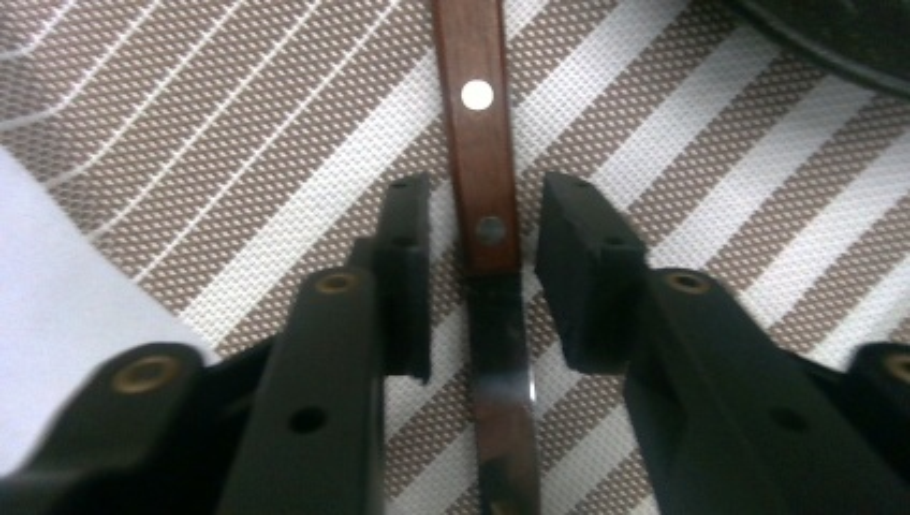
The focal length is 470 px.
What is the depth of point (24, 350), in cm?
10.8
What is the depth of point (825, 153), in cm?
10.8
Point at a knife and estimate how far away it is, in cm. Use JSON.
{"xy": [475, 196], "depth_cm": 9.3}
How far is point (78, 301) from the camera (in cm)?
10.7
